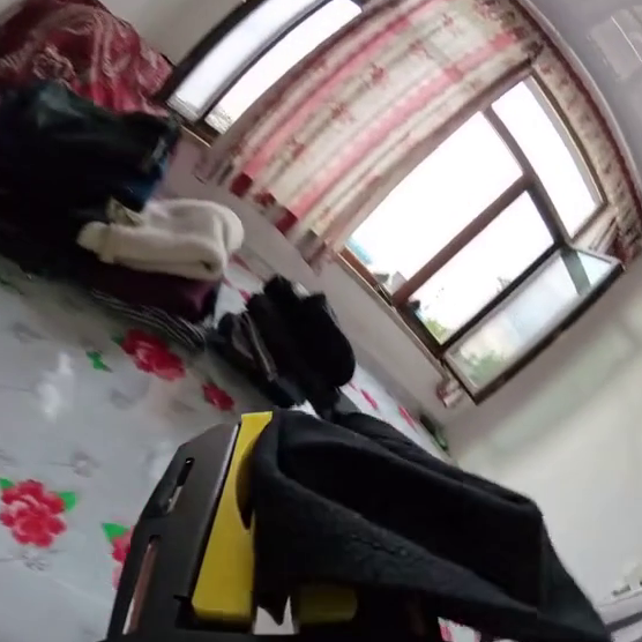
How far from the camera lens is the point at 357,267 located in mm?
2230

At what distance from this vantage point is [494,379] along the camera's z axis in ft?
6.466

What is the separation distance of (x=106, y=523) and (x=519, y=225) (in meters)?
2.921

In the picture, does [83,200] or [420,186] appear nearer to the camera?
[83,200]

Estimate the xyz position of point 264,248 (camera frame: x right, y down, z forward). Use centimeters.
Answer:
(-32.3, -43.9, 194.6)

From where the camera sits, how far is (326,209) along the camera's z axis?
1.882m

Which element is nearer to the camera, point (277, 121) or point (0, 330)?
point (0, 330)

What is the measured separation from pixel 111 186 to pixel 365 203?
5.117ft

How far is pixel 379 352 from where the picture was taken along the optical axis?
88.17 inches

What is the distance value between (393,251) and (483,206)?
79.4 centimetres

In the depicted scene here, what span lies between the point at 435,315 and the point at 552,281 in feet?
3.419

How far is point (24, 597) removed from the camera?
0.431 feet

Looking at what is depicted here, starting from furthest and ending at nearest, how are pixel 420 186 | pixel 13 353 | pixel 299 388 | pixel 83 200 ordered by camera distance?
pixel 420 186 > pixel 299 388 > pixel 83 200 > pixel 13 353

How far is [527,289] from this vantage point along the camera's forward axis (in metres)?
2.421

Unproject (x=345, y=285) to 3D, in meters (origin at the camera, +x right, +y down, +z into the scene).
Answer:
(0.155, -0.222, 2.057)

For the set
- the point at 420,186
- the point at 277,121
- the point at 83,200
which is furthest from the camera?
the point at 420,186

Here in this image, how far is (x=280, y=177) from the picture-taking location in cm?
182.0

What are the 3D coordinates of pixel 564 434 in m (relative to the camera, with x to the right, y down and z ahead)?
(1.613, 0.608, 1.719)

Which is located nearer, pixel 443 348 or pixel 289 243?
pixel 289 243

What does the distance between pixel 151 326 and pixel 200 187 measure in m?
1.457

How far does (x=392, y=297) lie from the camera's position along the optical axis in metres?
2.381

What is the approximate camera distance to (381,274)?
2.383 meters

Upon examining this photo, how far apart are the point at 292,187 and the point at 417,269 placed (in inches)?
42.60
